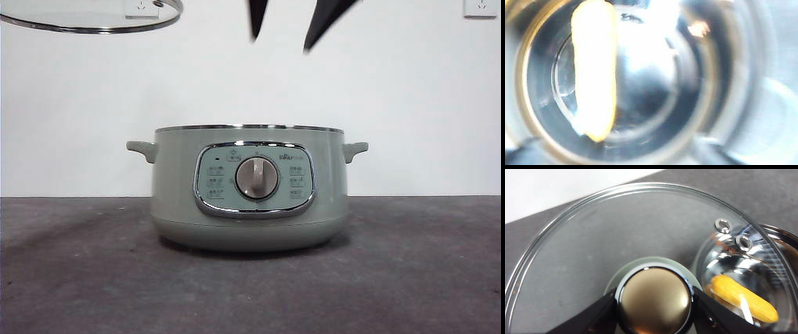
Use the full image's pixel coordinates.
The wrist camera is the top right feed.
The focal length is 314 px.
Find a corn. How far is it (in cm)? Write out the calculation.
Pixel: (594, 67)
Endpoints: (574, 69), (616, 69)
Size in the image = 616 - 574 = 42 px
Real size ≈ 4.1 cm
Depth = focal length * real size / size in the image = 314 * 4.1 / 42 = 30.7 cm
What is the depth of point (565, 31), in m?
0.34
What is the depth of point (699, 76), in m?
0.32
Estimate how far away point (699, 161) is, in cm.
11.6
